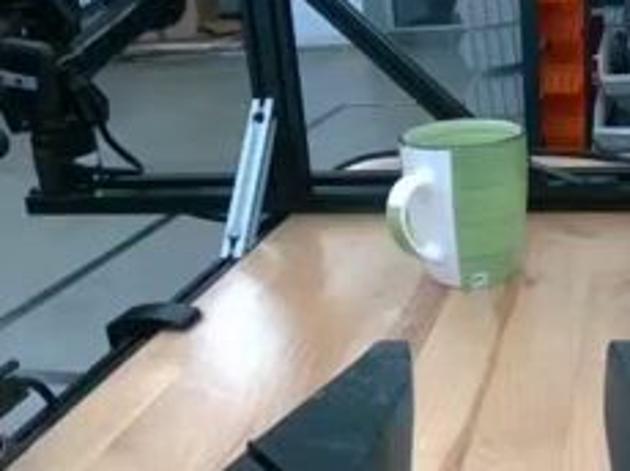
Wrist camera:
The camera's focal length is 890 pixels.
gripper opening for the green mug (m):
0.092
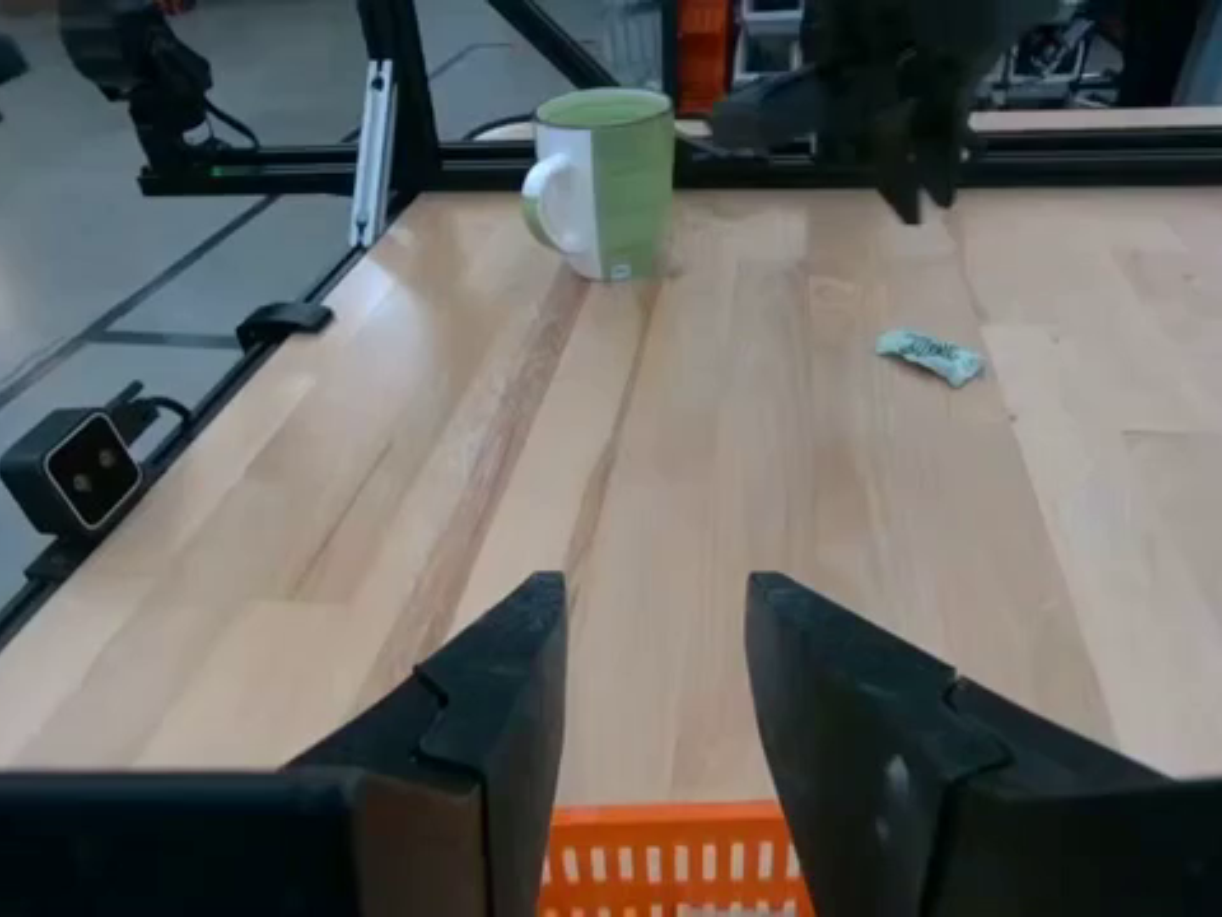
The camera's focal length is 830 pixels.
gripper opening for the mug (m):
0.093
